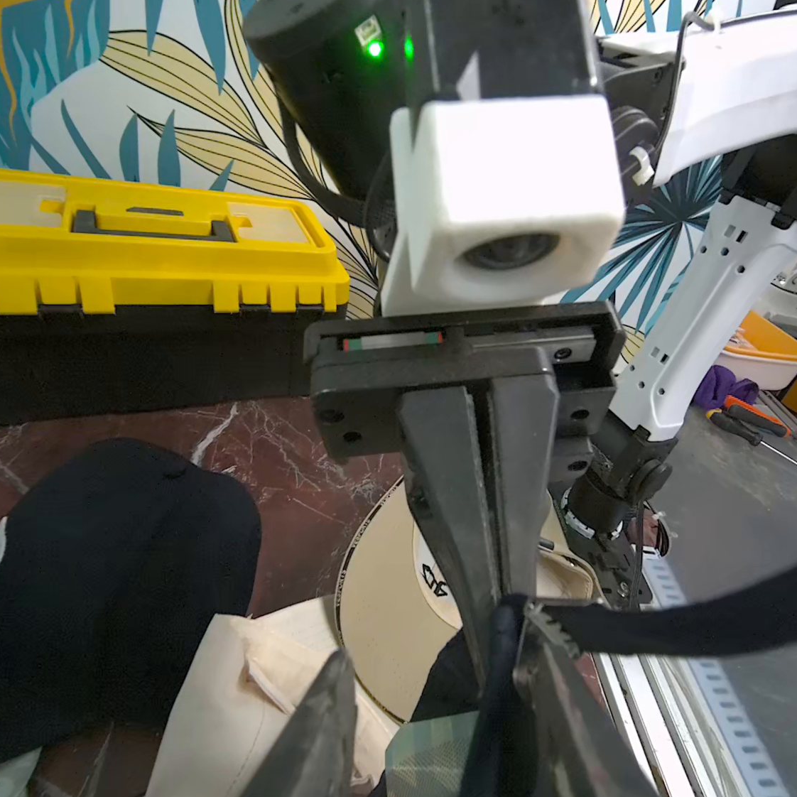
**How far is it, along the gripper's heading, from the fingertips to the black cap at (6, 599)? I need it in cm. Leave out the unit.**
13.7

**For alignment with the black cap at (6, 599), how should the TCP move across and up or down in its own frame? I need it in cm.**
25.7 left, 13.8 down

